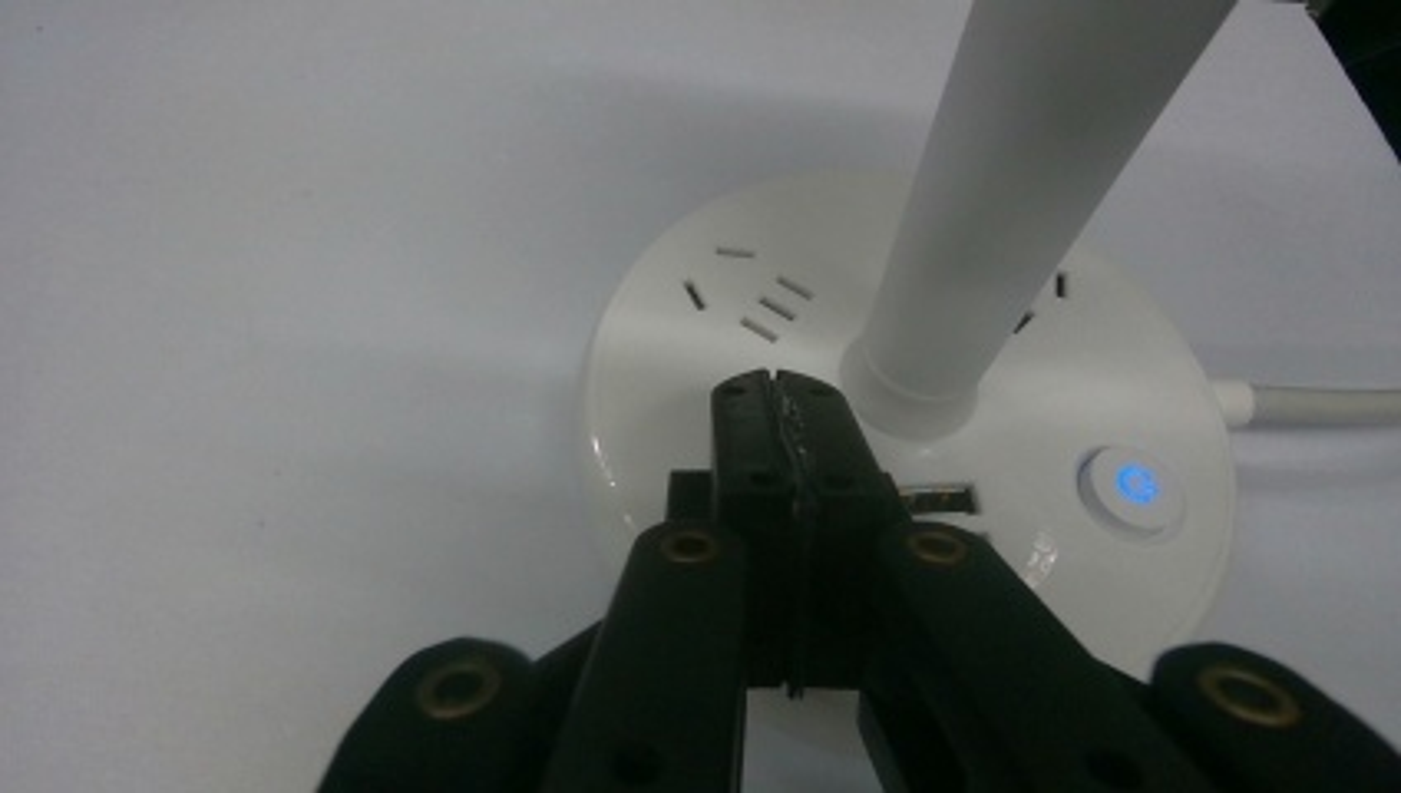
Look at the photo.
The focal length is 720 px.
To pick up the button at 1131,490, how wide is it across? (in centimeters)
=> Around 1.7 cm, I'd say.
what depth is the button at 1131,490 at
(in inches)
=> Roughly 4.7 in.
